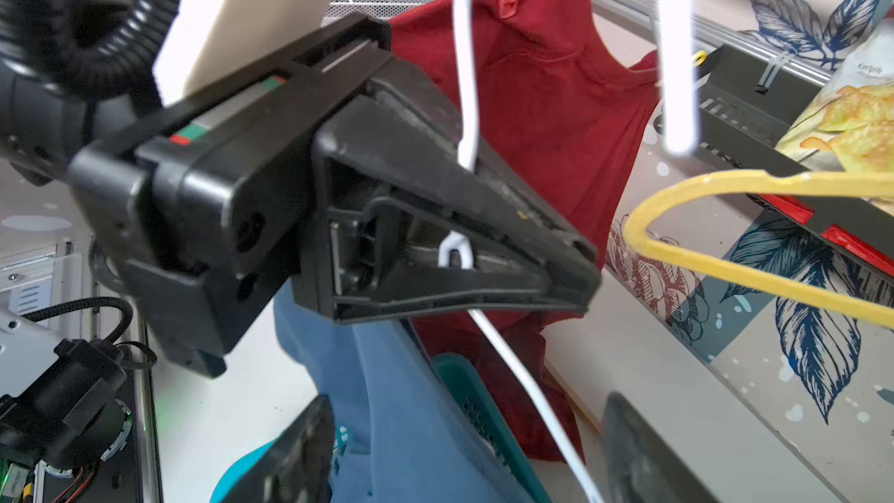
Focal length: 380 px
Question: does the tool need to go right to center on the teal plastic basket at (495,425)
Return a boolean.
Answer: True

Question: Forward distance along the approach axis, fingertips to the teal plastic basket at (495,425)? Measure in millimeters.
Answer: 197 millimeters

